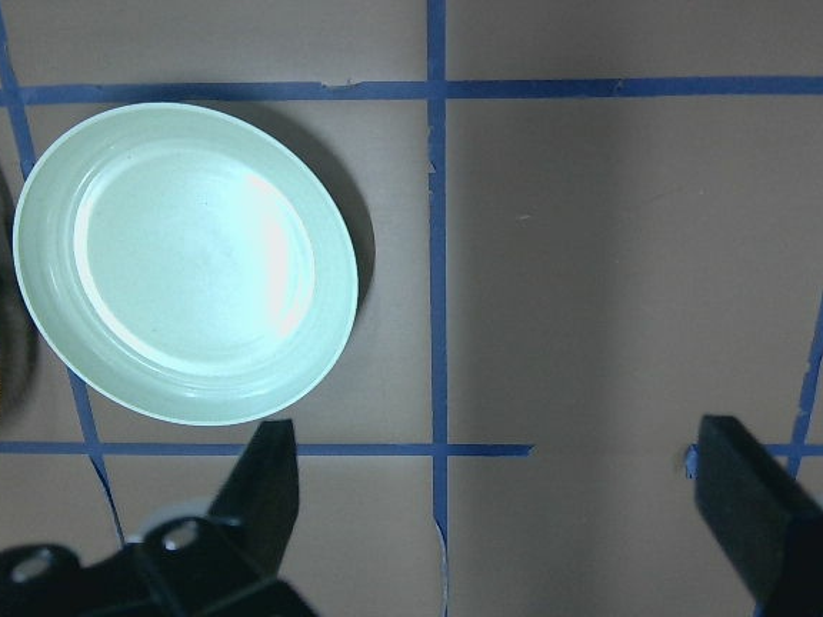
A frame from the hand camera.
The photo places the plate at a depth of 399 mm.
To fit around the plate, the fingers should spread 195 mm.
